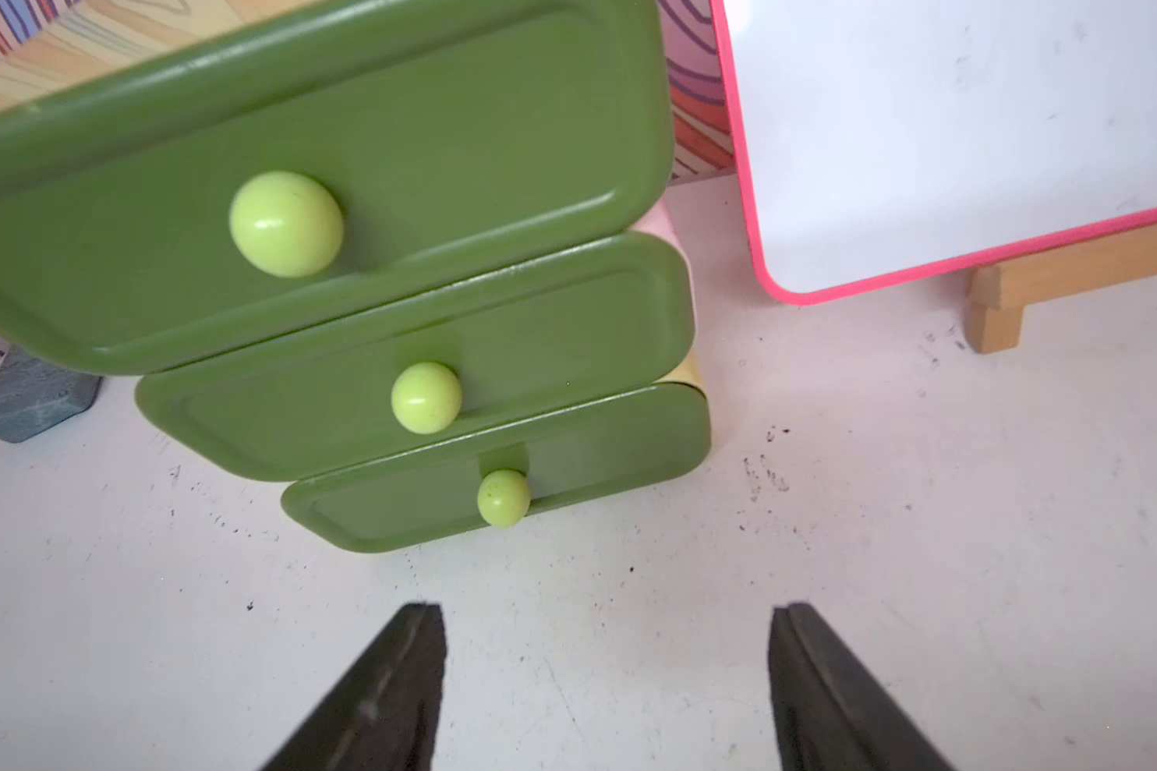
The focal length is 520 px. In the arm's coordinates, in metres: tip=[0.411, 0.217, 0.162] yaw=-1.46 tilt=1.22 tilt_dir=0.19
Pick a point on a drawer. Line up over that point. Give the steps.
Drawer: at (622, 442)
Where the gripper would land: (699, 755)
Offset right in the image ≈ -0.021 m
Offset up in the image ≈ 0.104 m
Image right, in the arm's axes = (cos(yaw), sin(yaw)) = (cos(-1.46), sin(-1.46)) = (0.111, -0.994)
Image up, in the arm's axes = (-sin(yaw), cos(yaw)) = (0.994, 0.111)
Move = offset right × image right + offset up × image up = -0.021 × (0.111, -0.994) + 0.104 × (0.994, 0.111) = (0.101, 0.032) m
Target = tip + move = (0.411, 0.217) + (0.101, 0.032) = (0.512, 0.249) m
Length of the move = √(0.101² + 0.032²) = 0.106 m
Lined up before the move (within 0.02 m)? 0.106 ≥ 0.02, so no
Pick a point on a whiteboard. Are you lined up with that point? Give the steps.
Whiteboard: at (1033, 58)
Where the gripper would land: (699, 755)
Offset right in the image ≈ 0.177 m
Offset up in the image ≈ 0.207 m
Image right, in the arm's axes = (cos(yaw), sin(yaw)) = (cos(-1.46), sin(-1.46)) = (0.111, -0.994)
Image up, in the arm's axes = (-sin(yaw), cos(yaw)) = (0.994, 0.111)
Move = offset right × image right + offset up × image up = 0.177 × (0.111, -0.994) + 0.207 × (0.994, 0.111) = (0.225, -0.153) m
Target = tip + move = (0.411, 0.217) + (0.225, -0.153) = (0.636, 0.064) m
Length of the move = √(0.225² + (-0.153)²) = 0.272 m
Lined up (within 0.02 m)? 0.272 ≥ 0.02, so no
